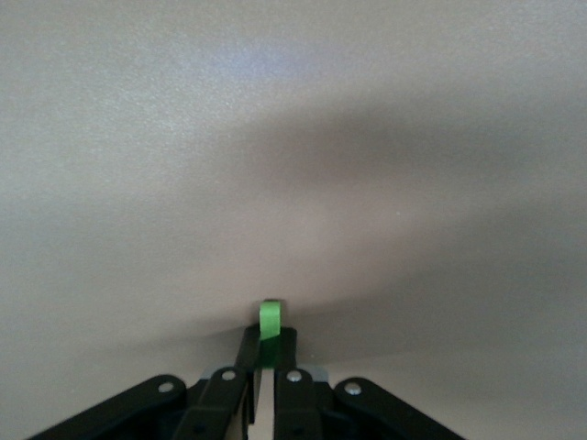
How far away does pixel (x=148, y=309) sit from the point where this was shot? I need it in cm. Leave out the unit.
15.8

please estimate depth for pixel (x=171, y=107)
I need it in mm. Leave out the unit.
135

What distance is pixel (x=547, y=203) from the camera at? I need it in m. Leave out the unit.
0.137

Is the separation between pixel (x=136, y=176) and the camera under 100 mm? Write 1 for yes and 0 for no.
0

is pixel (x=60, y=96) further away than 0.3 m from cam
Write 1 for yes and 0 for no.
0

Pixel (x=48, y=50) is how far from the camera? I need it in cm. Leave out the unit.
13.2

